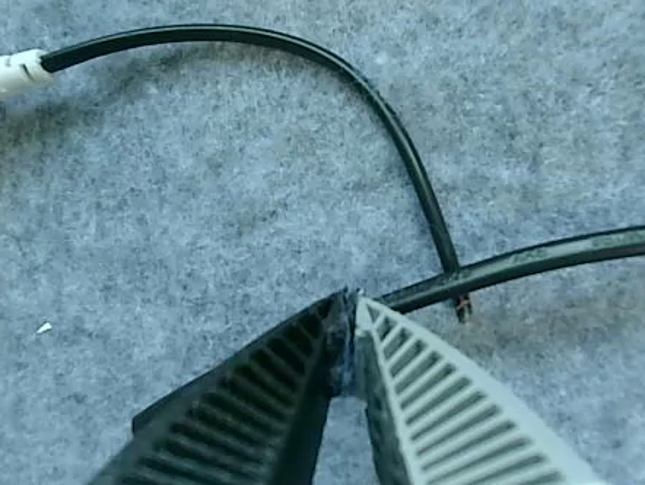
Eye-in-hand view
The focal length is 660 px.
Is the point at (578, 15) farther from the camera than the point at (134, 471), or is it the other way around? point at (578, 15)
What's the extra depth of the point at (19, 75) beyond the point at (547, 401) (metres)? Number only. 0.025
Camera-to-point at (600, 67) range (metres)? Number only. 0.124
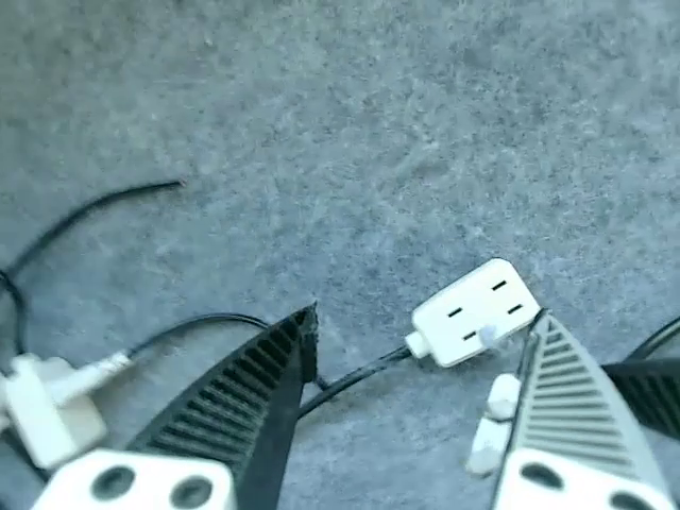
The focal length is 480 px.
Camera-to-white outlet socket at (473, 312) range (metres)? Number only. 0.222
